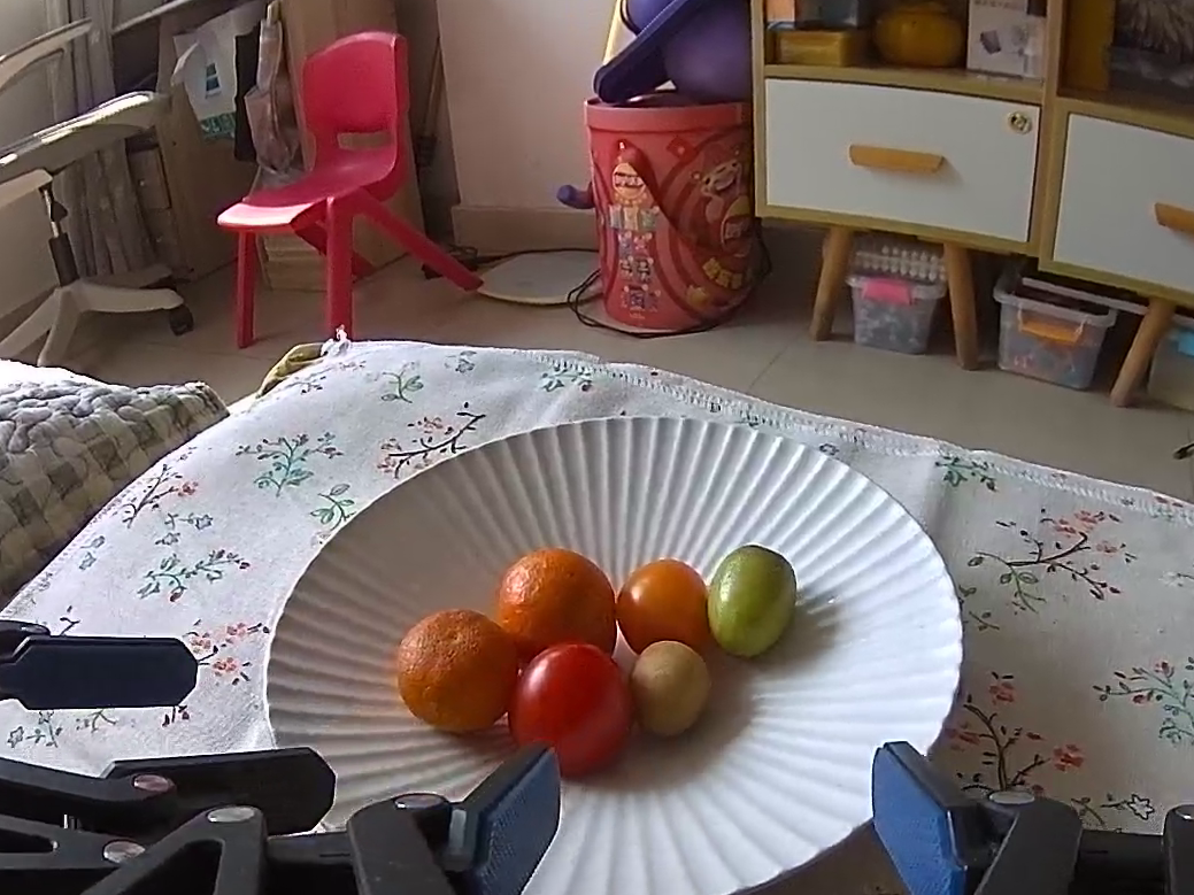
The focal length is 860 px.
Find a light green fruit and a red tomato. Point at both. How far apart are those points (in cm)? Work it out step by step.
Light green fruit: at (667, 674), depth: about 24.2 cm
Red tomato: at (571, 701), depth: about 22.5 cm
Difference across the image: about 2.5 cm
Depth difference = 24.2 - 22.5 = 1.7 cm
Straight-line distance = sqrt(difference across the image^2 + depth difference^2) = sqrt(2.5^2 + 1.7^2) = 3.0 cm
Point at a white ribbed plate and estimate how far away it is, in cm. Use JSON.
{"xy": [706, 815], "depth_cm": 21.1}
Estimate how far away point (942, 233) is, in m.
1.010
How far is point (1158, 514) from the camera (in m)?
0.348
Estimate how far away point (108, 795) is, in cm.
11.3
